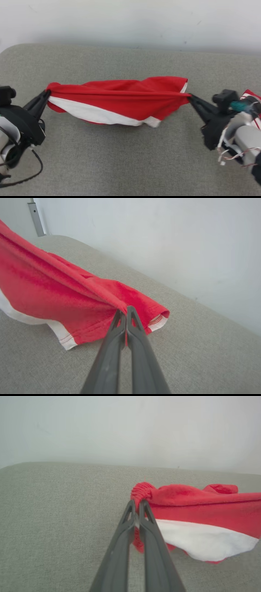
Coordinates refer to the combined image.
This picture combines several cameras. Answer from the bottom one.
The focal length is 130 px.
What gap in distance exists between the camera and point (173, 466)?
61.2 cm

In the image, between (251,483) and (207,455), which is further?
(207,455)

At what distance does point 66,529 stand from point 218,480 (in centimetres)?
45.2

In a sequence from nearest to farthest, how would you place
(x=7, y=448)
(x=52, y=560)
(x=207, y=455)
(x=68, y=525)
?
1. (x=52, y=560)
2. (x=68, y=525)
3. (x=7, y=448)
4. (x=207, y=455)

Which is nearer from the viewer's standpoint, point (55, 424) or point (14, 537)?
point (14, 537)

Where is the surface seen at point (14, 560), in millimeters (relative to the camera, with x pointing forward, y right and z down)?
(186, -164, 93)

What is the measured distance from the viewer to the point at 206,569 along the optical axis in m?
0.213

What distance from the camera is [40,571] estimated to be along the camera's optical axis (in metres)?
0.182

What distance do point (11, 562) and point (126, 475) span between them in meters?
0.271

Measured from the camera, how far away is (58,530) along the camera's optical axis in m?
0.221

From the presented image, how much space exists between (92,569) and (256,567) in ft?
0.955

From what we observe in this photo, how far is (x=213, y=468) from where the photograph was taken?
65.9 centimetres

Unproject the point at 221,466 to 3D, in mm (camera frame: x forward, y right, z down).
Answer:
(662, 468, -141)

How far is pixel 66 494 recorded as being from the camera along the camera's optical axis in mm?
275

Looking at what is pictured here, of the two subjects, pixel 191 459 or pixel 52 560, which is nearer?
pixel 52 560

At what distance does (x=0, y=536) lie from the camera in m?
0.206

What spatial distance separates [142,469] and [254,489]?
1.282 feet

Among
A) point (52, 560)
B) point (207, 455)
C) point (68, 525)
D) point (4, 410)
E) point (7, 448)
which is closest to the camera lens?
point (52, 560)

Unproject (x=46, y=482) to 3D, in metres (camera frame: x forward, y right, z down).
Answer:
(0.296, -0.185, -0.026)

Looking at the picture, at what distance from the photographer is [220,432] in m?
0.519

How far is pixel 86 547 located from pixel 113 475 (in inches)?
7.39

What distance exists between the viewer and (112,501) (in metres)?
0.276

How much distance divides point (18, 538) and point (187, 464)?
0.639 meters
